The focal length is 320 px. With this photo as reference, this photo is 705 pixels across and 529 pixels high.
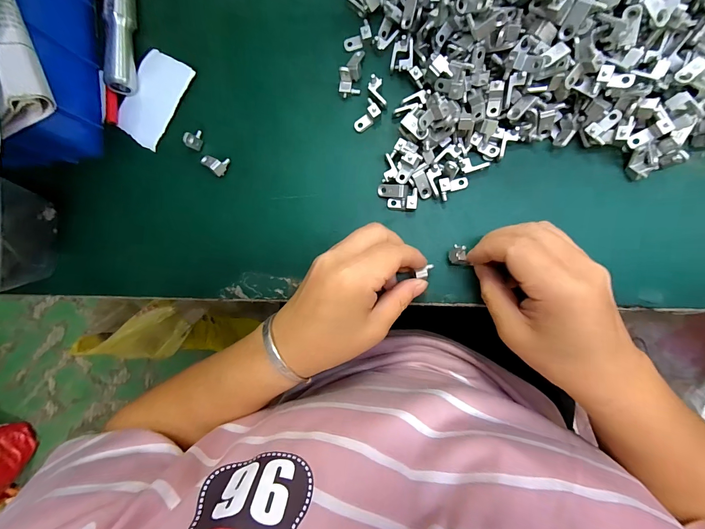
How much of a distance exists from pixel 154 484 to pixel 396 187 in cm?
23.9

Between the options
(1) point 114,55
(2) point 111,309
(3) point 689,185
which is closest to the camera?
(3) point 689,185

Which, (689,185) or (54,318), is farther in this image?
(54,318)

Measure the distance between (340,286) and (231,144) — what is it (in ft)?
0.586

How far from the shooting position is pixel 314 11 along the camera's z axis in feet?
0.893

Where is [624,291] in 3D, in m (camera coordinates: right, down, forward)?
(0.205, 0.020, 0.241)

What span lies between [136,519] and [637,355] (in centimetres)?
28.9

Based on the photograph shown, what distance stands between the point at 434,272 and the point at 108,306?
582 millimetres

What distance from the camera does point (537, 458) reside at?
193mm

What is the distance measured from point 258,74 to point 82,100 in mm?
150

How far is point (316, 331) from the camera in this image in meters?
0.205

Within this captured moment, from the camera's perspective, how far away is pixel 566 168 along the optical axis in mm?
249

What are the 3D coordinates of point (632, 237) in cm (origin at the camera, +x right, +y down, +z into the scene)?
(21.3, -2.1, 24.3)

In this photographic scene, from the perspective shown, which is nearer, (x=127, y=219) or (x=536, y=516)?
(x=536, y=516)

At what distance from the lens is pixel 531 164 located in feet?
0.831

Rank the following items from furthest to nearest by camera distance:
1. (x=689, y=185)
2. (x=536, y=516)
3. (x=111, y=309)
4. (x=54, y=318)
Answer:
(x=54, y=318) → (x=111, y=309) → (x=689, y=185) → (x=536, y=516)

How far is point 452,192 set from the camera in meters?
0.259

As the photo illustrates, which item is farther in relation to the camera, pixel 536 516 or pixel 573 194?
pixel 573 194

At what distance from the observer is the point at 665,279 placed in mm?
240

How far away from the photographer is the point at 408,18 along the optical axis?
9.80 inches

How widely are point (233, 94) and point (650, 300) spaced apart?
1.223ft

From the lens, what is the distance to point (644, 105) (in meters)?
0.220

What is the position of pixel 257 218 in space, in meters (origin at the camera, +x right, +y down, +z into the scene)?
(-0.087, -0.042, 0.292)
